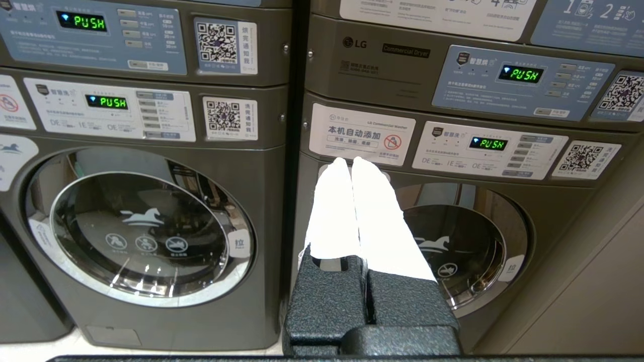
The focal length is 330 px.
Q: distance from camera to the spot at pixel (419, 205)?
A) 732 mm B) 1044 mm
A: A)
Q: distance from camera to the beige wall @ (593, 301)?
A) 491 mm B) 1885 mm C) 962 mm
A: C)
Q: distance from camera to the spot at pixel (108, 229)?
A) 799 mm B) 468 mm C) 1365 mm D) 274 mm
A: A)
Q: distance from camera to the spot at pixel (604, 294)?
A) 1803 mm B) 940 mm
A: B)
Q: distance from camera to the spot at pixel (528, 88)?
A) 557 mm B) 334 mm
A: A)
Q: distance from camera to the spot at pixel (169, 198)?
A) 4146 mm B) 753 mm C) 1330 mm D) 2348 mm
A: B)
